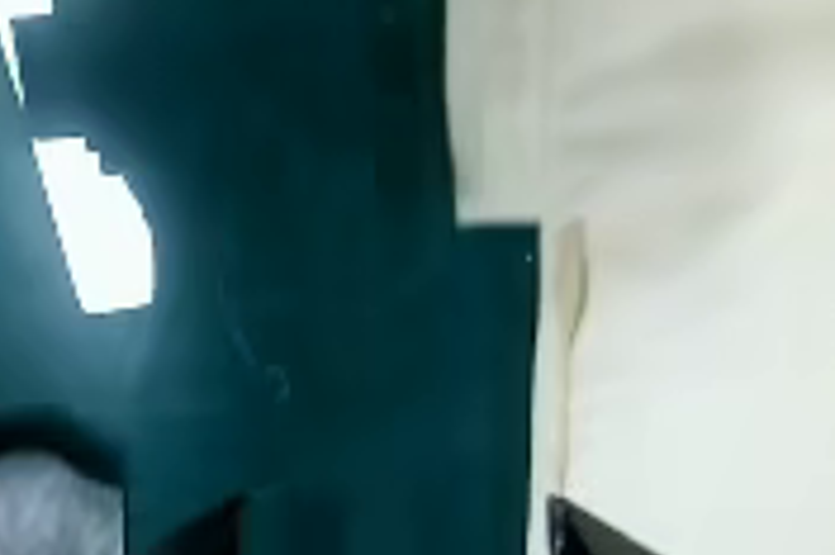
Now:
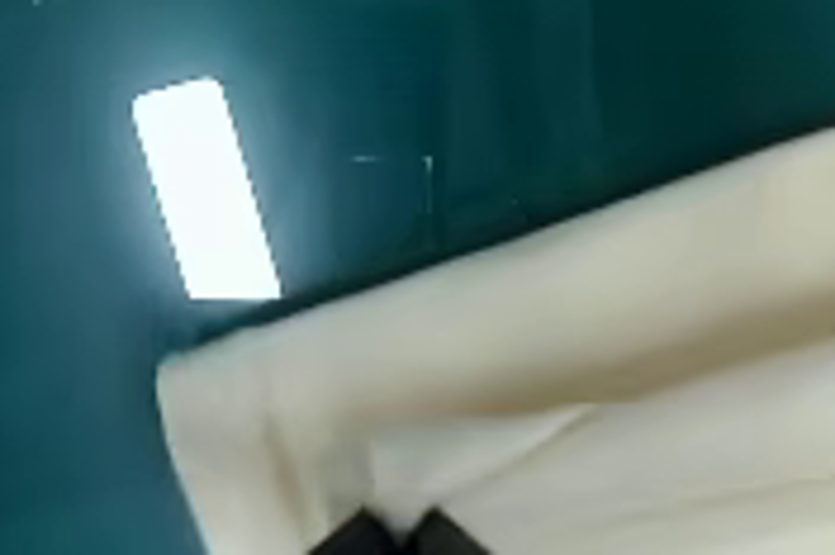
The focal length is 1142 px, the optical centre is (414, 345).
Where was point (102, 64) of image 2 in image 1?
out of view
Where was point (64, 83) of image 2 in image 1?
out of view
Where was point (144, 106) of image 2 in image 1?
out of view
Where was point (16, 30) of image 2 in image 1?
out of view
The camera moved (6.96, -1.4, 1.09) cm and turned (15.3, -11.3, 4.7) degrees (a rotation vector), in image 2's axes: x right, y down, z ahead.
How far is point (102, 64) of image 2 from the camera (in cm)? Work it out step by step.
Same point in image 1: out of view, so can't triangulate
Depth ≈ 20.4 cm
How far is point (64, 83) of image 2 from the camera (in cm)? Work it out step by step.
Same point in image 1: out of view, so can't triangulate
Depth ≈ 20.5 cm
